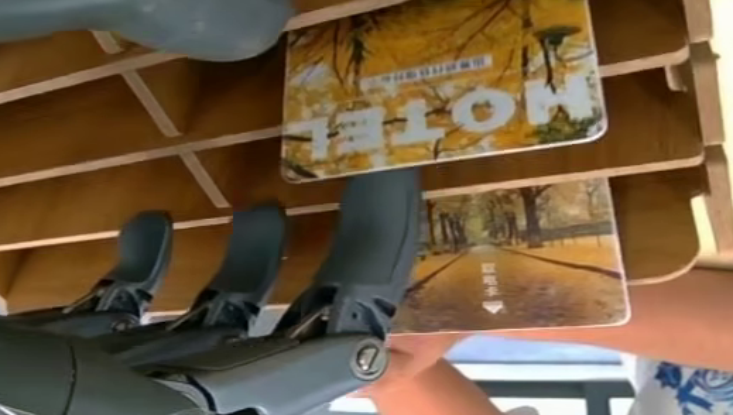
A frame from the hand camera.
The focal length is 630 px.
i need the depth for the surface at [668, 124]
Give it in centimeters. Number only.
15.1
What's the distance to the surface at [644, 164] from the camera position, in centimeters? Number only.
14.9
What is the distance between the surface at [644, 164] and the surface at [668, 124], measured point to point, in centimeters? Number only.
1.1
Say whether the surface at [496, 206] is located less than 22 cm from the camera that shot this.
yes
What depth would a depth sensor at the camera report for the surface at [582, 254], in centimeters? Number only.
16.5
How far back from the lens is the surface at [523, 243], in centimeters? Number only.
16.9
How far is the surface at [564, 291] from me, looking through this camera, in centimeters? Number only.
16.5
Compute the depth of the surface at [660, 266] in camera coordinates. Give it in centimeters. Number only.
17.1
